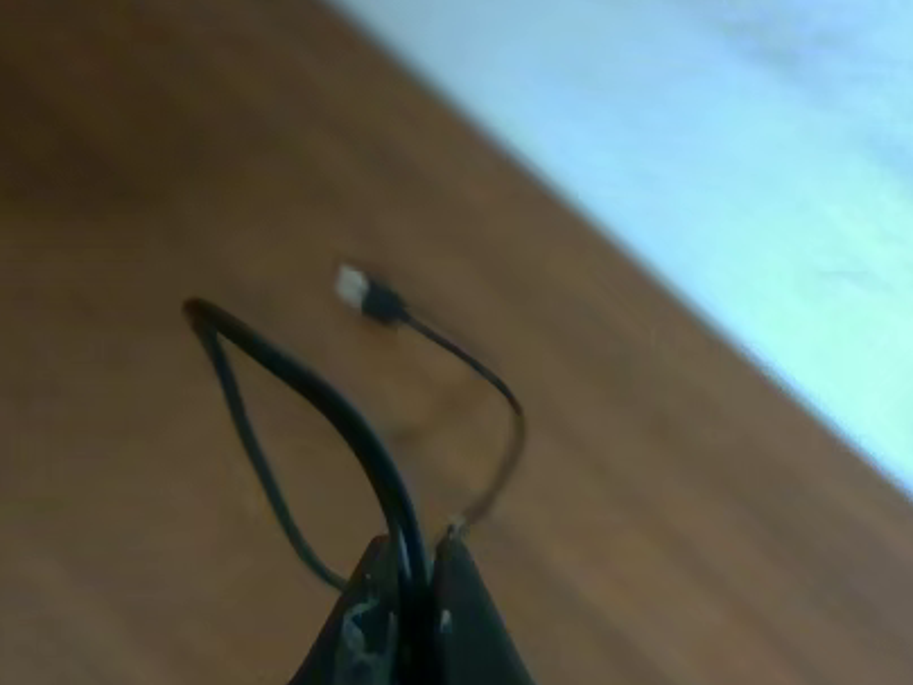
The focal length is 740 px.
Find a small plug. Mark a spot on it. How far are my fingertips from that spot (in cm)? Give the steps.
Where the fingertips would meet: at (428, 578), depth ≈ 9.5 cm
Small plug: at (360, 290), depth ≈ 32.0 cm
Forward = object depth − fingertip depth = 32.0 − 9.5 = 22.5 cm
Right of the fingertips ≈ -3.2 cm
Down from the fingertips ≈ -4.6 cm
Straight-line distance = √(forward² + right² + down²) = √(22.5² + (-3.2)² + (-4.6)²) = 23.2 cm
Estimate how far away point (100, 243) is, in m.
0.301
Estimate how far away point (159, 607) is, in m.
0.247
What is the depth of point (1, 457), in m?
0.255
